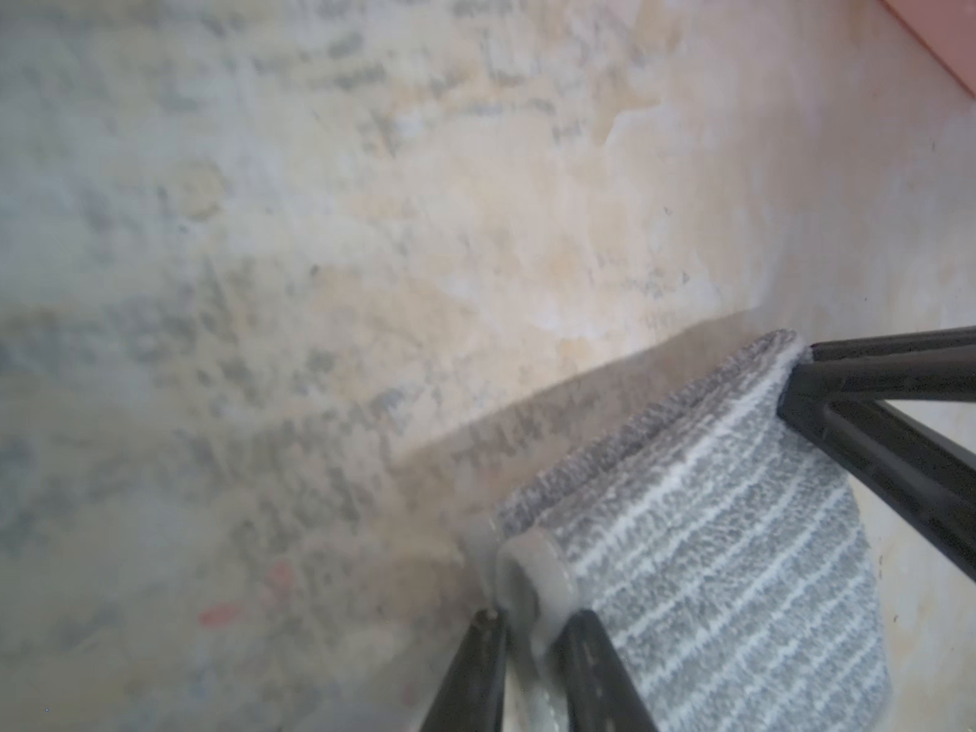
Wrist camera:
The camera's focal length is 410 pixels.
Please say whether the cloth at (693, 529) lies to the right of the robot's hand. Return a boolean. true
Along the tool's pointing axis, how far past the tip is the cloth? 1.9 cm
